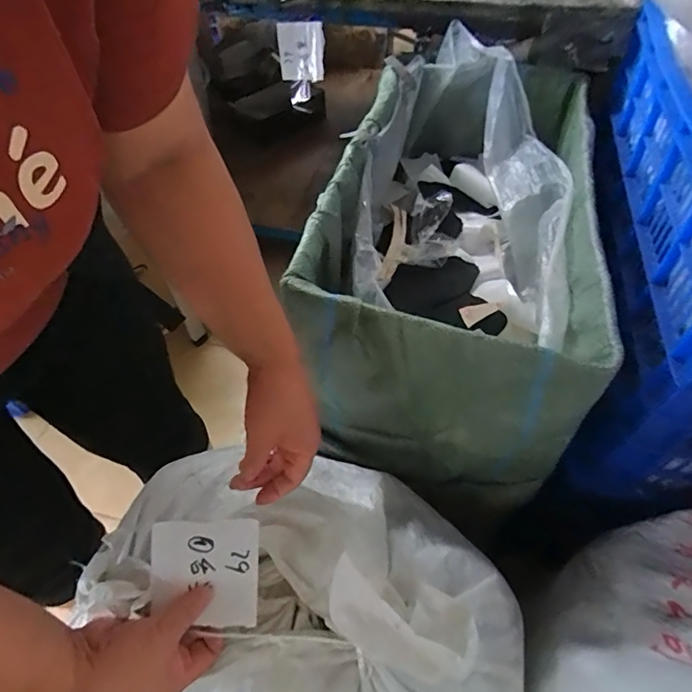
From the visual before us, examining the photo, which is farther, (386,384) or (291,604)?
(386,384)

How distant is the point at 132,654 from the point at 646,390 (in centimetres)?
58.1

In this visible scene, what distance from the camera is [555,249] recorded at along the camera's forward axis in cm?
62.8

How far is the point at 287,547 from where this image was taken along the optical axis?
1.434ft

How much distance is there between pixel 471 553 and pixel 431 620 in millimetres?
188

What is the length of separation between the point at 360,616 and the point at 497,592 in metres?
0.215

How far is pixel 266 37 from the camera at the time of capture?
1.653m

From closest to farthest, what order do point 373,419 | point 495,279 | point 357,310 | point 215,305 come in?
point 215,305
point 357,310
point 373,419
point 495,279

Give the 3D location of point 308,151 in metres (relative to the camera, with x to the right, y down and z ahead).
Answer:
(-0.137, -0.715, 1.707)

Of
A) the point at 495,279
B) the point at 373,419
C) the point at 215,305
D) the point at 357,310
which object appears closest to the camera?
the point at 215,305

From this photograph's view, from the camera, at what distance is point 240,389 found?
131.5 centimetres

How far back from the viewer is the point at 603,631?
514mm

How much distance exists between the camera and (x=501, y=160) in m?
0.789

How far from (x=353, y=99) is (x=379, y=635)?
6.703 feet

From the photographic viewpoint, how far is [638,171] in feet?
2.147

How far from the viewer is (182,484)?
52.8cm

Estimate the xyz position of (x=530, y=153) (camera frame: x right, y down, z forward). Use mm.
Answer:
(292, -303, 731)

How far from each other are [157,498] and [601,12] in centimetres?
91.3

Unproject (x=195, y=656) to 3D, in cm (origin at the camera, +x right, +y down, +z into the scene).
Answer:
(-12.4, 25.6, 38.3)

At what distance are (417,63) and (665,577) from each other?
844 millimetres

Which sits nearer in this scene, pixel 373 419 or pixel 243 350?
pixel 243 350

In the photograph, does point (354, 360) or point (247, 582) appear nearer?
point (247, 582)

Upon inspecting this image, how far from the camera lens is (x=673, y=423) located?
531 millimetres
